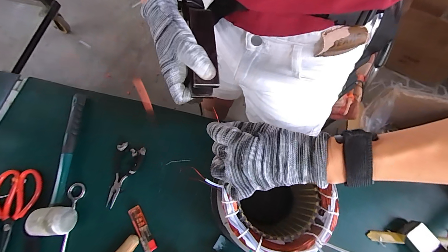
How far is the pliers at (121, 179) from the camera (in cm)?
43.6
